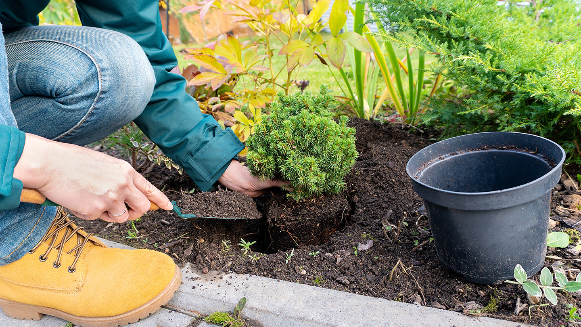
Query: Please compare the jacket cuff at [212, 159] and the pot rim and say which is nearer to the camera.
Result: The pot rim
Query: Could you check which is nearer to the camera, the surface at [34, 193] or the surface at [44, 230]?
Result: The surface at [34, 193]
Query: distance from camera to the surface at [294, 168] (cm)?
Result: 65.9 cm
Query: Distance of the surface at [162, 128] from the lens (cm)?
Result: 74.1 cm
Query: How far does the pot rim at [473, 194] sit from the jacket cuff at [212, 159] (cm)?
Result: 42.6 cm
